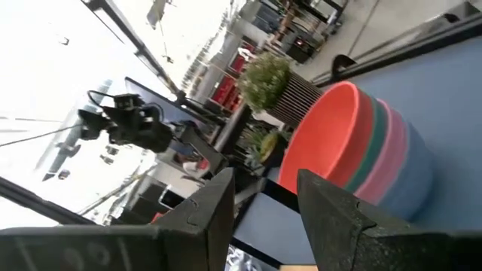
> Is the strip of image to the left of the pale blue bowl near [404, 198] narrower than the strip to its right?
No
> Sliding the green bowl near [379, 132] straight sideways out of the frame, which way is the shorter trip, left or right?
Right
